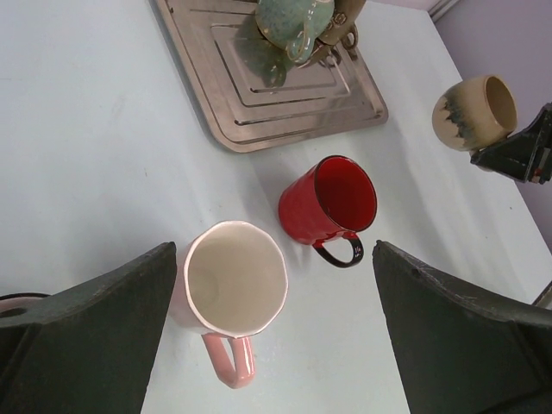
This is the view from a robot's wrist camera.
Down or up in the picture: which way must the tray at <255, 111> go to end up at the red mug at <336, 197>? down
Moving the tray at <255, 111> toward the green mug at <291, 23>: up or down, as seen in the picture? up
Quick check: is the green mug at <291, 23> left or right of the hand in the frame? right
